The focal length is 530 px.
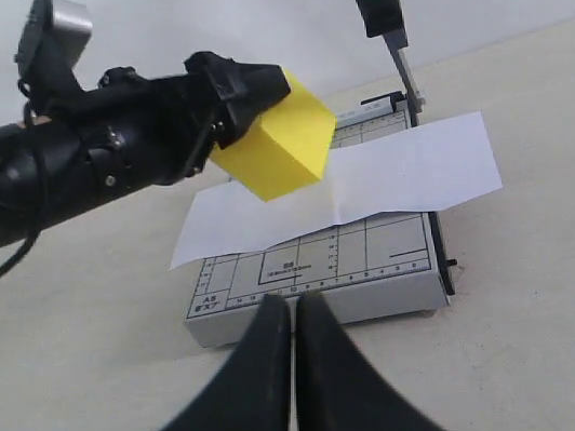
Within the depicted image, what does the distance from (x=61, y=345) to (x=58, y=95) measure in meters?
0.28

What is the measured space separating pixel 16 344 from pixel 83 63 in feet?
1.13

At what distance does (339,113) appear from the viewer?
501 millimetres

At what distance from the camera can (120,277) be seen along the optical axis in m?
0.52

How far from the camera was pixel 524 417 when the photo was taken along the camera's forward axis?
274 millimetres

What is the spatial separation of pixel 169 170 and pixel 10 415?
265 mm

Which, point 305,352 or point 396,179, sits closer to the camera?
point 305,352

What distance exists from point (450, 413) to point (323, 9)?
440 millimetres

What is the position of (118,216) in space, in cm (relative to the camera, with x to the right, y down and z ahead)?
(-19.5, 0.1, 62.0)

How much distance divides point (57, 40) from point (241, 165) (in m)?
0.14

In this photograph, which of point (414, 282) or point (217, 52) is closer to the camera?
point (414, 282)

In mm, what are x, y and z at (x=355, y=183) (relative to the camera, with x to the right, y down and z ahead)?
(53, -25, 413)

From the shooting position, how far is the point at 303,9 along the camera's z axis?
579 millimetres

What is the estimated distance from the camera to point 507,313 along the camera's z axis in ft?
1.05

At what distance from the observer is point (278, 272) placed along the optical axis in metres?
0.37

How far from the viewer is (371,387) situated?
0.08 meters

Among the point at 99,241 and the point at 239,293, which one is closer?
the point at 239,293

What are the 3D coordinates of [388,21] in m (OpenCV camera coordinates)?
(0.053, -0.102, 0.275)

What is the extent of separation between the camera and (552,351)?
0.963 ft

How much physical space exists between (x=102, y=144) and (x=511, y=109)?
1.182ft

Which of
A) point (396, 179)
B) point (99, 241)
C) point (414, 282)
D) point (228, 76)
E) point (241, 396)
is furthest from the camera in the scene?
point (99, 241)

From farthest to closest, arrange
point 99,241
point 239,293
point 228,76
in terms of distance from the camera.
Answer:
point 99,241, point 239,293, point 228,76

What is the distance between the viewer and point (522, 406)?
0.913 feet
